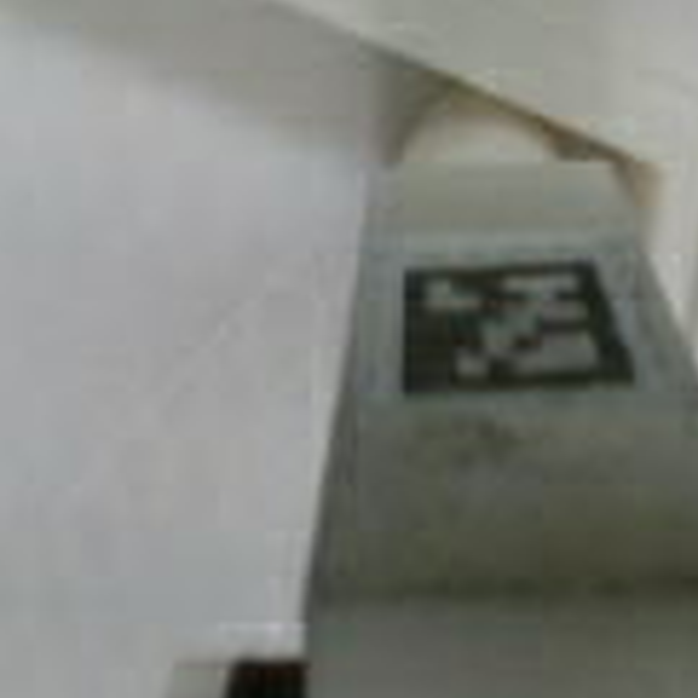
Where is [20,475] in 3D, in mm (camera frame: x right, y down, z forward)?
(-54, 12, 161)

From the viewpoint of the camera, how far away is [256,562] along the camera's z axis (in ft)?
0.527

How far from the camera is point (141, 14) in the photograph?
14.5 centimetres

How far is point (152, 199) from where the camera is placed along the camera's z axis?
15.0cm

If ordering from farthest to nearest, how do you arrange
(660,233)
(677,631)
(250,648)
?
1. (250,648)
2. (660,233)
3. (677,631)

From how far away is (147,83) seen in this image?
147mm

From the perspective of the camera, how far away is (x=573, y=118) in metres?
0.116

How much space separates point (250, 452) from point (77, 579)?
0.105 ft

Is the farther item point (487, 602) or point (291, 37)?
point (291, 37)

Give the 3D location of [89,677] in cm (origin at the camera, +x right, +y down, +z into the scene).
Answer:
(-4.4, 3.2, 16.7)

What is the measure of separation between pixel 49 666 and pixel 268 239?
0.190 ft

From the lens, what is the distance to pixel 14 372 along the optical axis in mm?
157

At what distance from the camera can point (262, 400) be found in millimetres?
155

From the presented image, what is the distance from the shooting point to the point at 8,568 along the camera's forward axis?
0.538 feet

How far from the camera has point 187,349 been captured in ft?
0.507

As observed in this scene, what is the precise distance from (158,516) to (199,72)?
4.4 cm

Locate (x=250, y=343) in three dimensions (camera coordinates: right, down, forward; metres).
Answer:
(-0.016, -0.001, 0.154)

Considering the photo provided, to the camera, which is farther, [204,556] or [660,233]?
[204,556]

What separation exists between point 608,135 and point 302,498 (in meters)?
0.066

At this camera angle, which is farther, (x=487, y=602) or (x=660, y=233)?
(x=660, y=233)

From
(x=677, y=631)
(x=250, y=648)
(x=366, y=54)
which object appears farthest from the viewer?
(x=250, y=648)
